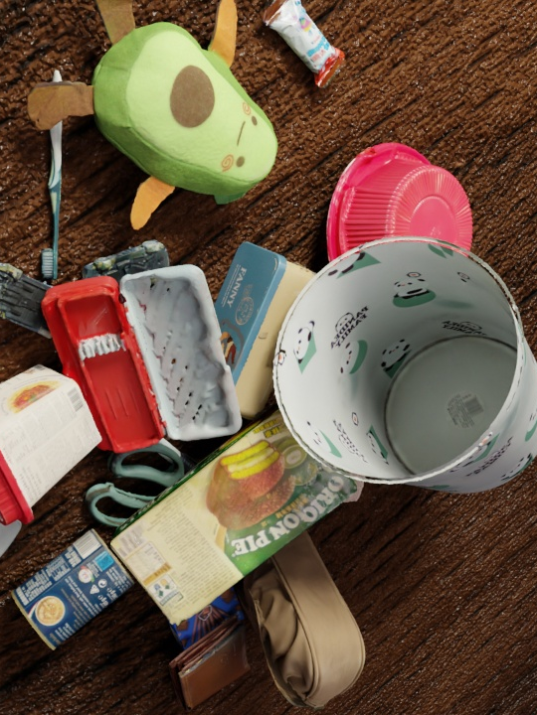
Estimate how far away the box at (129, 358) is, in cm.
87.4
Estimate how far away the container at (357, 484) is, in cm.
103.9
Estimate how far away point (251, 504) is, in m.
0.914
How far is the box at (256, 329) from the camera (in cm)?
94.3
